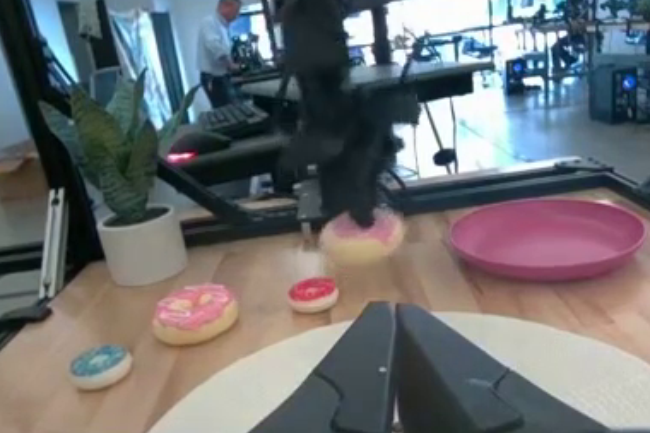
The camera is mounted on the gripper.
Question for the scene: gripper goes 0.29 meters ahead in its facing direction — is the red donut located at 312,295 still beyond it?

Yep.

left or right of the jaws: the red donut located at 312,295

left

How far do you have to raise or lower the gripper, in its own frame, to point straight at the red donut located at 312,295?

Down by 0.189 meters.

